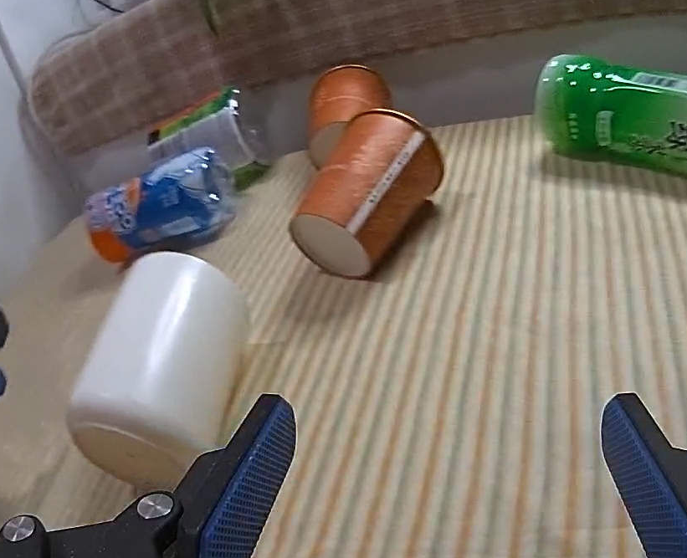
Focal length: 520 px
cup visible?
yes
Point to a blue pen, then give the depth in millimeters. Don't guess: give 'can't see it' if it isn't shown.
can't see it
How far away does pixel (441, 24) sit from the point where this was shot? (in millimeters) Number only.
394
Estimate how far pixel (358, 101) lies from pixel (398, 145) in the physical scene. (in millimeters) Number only.
112
